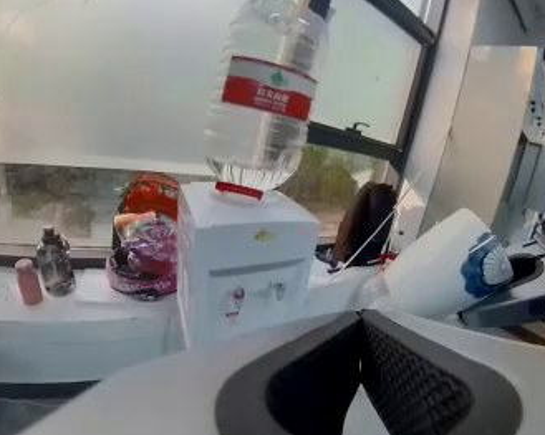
**Question:** Give the depth of pixel 423,192 relative to the camera. Give it in centimeters.
**Answer:** 134.5 centimeters.

**Question:** Let me know the depth of pixel 347,306. Give it in centimeters.
**Answer:** 132.9 centimeters.

**Question:** How much further from the lens than pixel 184,33 is pixel 376,214 in centimeters?
**Answer:** 40.7 centimeters.

**Question:** Report the depth value at pixel 280,320. Give it in centimeters.
**Answer:** 72.9 centimeters.

**Question:** Pixel 158,343 vs pixel 197,148: is the first one farther from the camera?
**Answer:** No.

